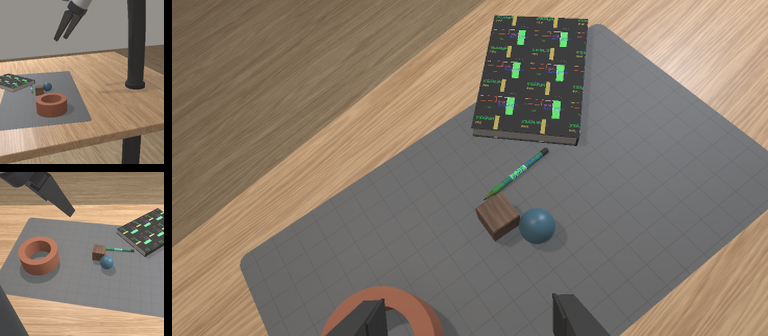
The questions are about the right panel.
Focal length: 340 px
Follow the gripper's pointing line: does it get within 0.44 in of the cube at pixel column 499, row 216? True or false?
False.
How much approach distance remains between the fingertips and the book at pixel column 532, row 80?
35.3 cm.
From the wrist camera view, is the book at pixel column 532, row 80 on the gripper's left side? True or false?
False.
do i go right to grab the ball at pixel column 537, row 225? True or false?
True.
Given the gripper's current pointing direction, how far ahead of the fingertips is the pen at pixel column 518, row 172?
29.5 cm.
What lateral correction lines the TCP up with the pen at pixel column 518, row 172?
Right 4.5 cm.
